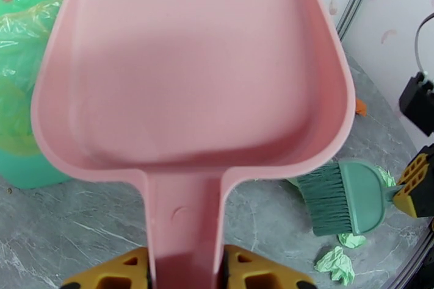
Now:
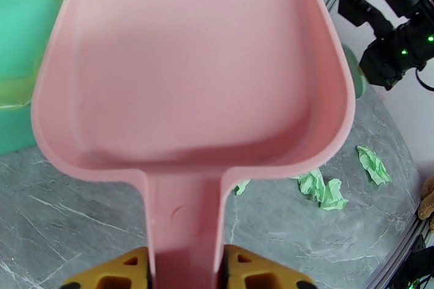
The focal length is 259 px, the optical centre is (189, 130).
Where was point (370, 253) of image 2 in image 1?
[381, 268]
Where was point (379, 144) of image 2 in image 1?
[394, 162]
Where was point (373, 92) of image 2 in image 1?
[389, 110]
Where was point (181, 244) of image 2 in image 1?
moved
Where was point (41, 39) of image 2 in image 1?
hidden
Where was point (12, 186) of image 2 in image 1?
[57, 213]
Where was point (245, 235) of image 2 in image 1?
[263, 253]
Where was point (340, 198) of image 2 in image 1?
hidden
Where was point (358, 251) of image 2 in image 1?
[368, 266]
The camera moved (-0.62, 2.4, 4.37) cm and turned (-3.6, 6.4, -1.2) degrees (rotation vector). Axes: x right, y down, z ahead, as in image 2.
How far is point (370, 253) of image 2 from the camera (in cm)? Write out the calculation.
In image 1: (381, 268)
Lens distortion: too large to triangulate
Depth by eye ≈ 30.9 cm
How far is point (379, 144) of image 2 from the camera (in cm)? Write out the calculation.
In image 1: (394, 162)
Lens distortion: too large to triangulate
Depth by eye ≈ 46.0 cm
